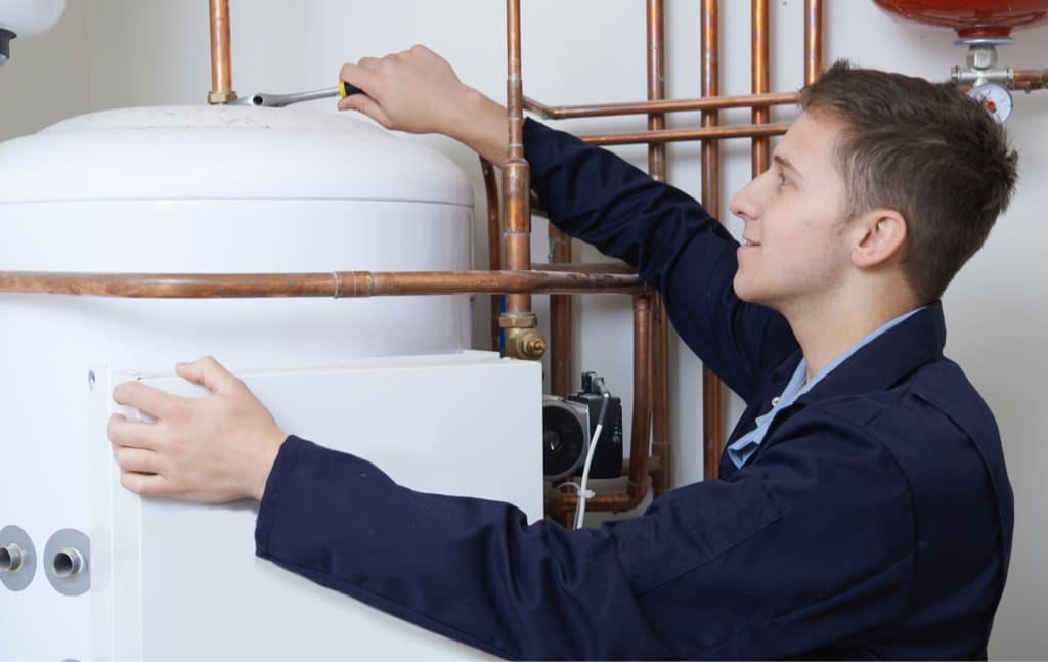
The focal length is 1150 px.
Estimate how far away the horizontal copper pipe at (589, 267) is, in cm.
138.4
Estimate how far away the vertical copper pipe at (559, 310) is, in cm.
148.9
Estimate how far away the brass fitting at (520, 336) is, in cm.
111.4
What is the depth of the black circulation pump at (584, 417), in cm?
121.3
